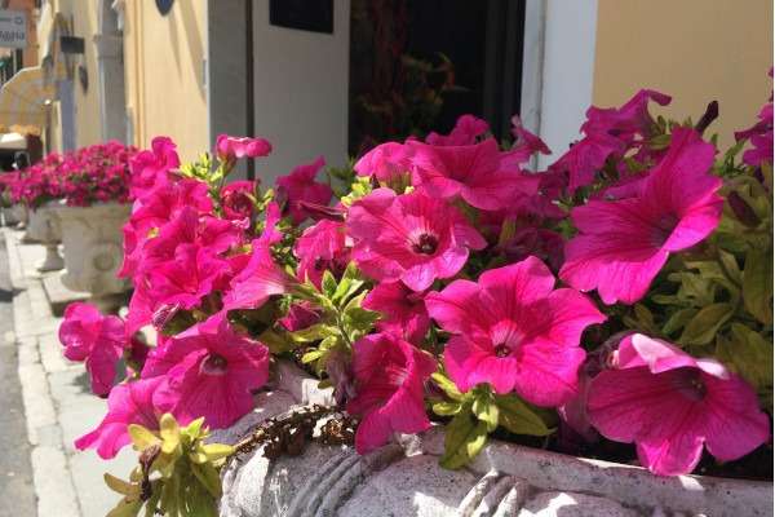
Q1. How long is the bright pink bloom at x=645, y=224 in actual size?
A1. 8.3 cm

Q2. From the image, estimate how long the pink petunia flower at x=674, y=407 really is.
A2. 7.7 cm

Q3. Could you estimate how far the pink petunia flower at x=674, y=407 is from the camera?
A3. 49.8 cm

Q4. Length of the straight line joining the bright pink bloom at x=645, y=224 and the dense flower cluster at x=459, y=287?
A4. 8.6 cm

